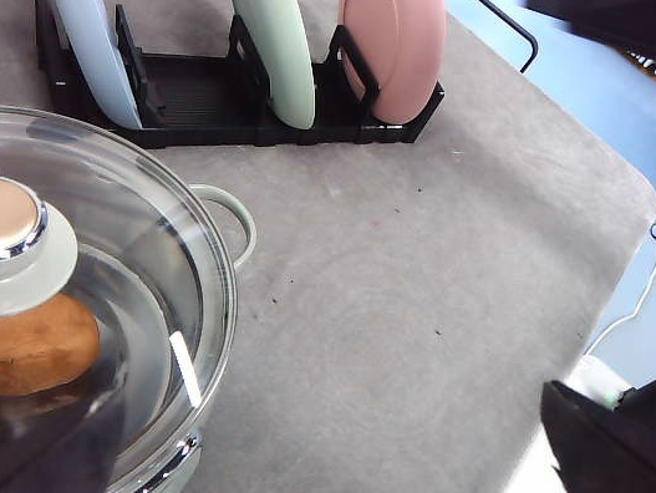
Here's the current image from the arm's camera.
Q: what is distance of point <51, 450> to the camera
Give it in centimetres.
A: It's about 9.6 centimetres away.
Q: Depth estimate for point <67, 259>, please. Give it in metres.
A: The camera is 0.277 metres from point <67, 259>.
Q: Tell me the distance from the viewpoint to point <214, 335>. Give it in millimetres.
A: It's 326 millimetres away.
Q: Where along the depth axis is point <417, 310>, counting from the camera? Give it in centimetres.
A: Its depth is about 56.4 centimetres.
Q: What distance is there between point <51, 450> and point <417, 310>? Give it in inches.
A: I'd say 19.2 inches.
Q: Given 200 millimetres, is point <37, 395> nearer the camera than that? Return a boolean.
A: false
